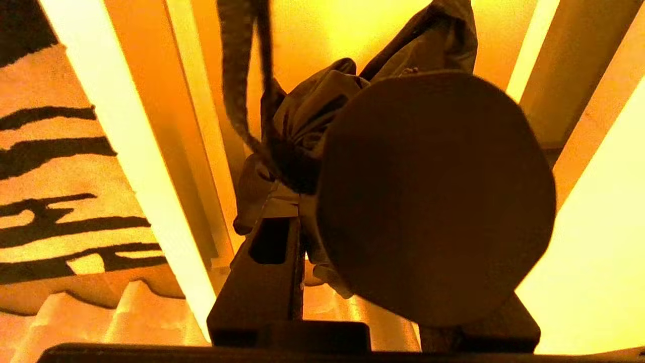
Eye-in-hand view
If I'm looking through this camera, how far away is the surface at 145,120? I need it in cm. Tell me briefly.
Along the camera's viewing axis, the surface at 145,120 is 15.2 centimetres out.
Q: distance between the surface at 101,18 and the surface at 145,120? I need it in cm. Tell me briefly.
The distance from the surface at 101,18 to the surface at 145,120 is 4.4 centimetres.
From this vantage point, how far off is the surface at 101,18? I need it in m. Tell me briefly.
From the lens, the surface at 101,18 is about 0.127 metres away.
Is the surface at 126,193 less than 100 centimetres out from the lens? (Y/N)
Y
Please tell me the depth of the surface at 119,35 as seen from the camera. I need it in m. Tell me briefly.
The distance between the lens and the surface at 119,35 is 0.134 metres.
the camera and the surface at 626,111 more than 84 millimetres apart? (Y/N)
Y
